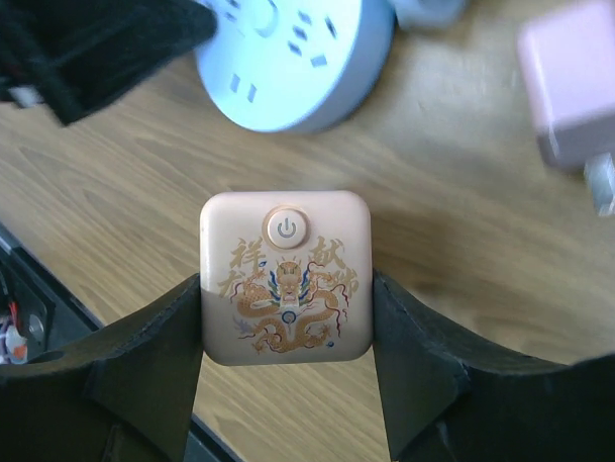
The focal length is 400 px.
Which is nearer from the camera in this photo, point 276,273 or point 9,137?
point 276,273

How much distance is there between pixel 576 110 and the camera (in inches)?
4.43

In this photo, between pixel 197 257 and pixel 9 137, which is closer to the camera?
pixel 197 257

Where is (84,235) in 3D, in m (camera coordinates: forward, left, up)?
(0.362, 0.205, -0.004)

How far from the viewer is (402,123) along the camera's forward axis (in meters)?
0.182

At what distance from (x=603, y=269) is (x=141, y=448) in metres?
0.163

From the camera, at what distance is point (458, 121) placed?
0.168 metres

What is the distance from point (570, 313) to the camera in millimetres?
157

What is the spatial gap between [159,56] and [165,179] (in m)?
0.119

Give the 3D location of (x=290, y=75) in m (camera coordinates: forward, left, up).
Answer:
(0.172, 0.007, 0.067)

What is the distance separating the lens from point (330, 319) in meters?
0.126

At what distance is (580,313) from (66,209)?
0.405 metres

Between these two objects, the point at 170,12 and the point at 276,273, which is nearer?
the point at 276,273

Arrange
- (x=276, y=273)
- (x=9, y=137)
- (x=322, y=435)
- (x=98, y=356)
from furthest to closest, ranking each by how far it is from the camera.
(x=9, y=137) > (x=322, y=435) > (x=276, y=273) > (x=98, y=356)

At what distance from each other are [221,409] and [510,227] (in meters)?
0.235

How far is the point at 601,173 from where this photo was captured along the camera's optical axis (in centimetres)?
12.8

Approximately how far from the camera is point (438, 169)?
17.6 cm

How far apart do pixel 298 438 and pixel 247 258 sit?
17.7 cm

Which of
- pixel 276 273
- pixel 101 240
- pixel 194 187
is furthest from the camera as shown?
pixel 101 240

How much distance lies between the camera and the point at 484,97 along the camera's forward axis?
161 millimetres

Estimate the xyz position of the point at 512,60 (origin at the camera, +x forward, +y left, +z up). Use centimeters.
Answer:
(15.4, -7.9, 6.6)

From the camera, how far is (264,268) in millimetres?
126

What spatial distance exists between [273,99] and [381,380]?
12.4 cm
